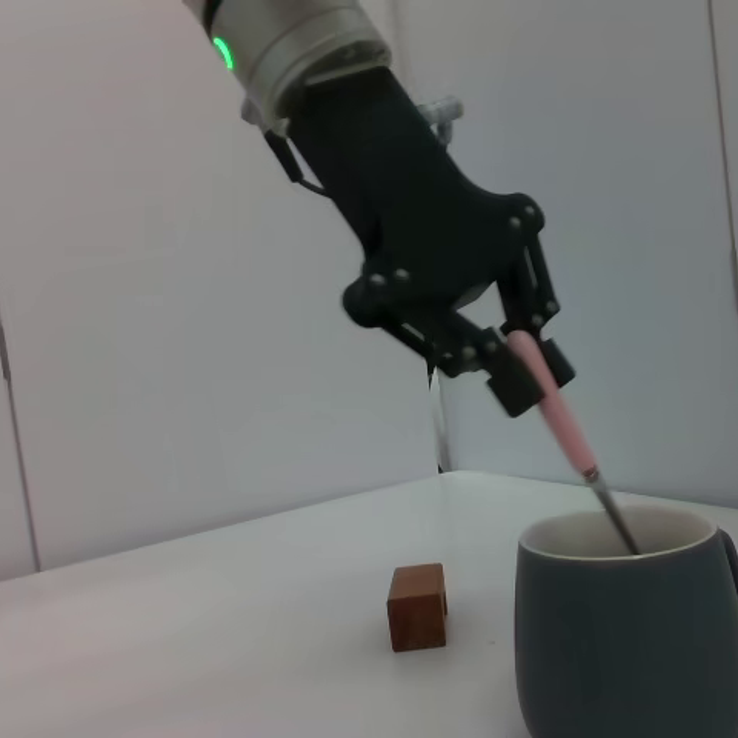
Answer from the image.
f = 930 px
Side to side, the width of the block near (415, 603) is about 3 centimeters.
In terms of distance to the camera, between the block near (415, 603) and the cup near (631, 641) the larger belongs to the block.
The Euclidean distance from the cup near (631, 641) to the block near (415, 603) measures 20 centimeters.
